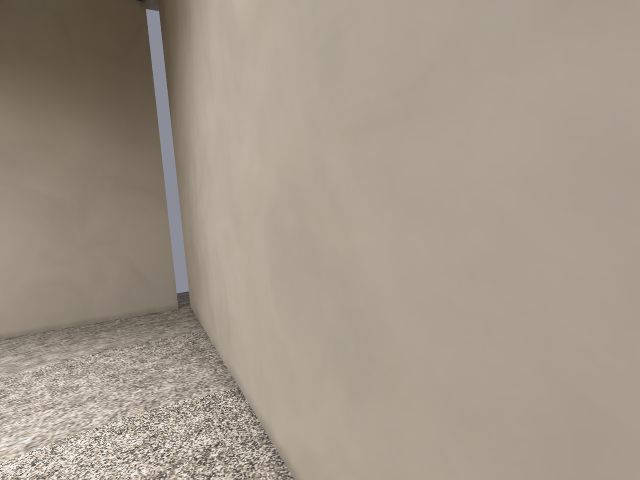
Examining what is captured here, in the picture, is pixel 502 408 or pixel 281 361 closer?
pixel 502 408

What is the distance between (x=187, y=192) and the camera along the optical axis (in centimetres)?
240.2

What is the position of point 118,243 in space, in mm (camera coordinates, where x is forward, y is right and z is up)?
(2857, -1627, -28)

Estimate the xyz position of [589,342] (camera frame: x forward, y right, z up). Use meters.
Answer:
(0.240, 0.183, -0.069)

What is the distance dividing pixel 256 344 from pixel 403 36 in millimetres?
932

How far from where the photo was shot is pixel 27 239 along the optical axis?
8.545 ft

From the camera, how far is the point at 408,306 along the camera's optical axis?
40.9 centimetres

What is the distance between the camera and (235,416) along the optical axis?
1190mm

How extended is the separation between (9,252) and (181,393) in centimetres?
212.0

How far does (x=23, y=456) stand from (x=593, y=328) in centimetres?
148.6

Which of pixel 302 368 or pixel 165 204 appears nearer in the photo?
pixel 302 368

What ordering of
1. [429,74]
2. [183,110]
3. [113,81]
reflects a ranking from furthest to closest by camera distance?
[113,81] → [183,110] → [429,74]

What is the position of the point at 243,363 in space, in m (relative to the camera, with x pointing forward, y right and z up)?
(1.287, -0.278, -0.449)

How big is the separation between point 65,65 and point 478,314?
11.356ft

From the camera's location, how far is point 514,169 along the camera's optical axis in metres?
0.276

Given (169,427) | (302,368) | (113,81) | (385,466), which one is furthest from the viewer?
(113,81)

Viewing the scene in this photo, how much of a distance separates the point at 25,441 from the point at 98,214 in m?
2.018

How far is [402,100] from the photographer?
0.383 meters

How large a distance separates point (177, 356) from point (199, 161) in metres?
1.008

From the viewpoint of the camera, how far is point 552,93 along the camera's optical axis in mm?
245

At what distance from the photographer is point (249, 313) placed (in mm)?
1124

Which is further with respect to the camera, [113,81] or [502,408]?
[113,81]

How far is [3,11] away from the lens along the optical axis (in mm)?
2542
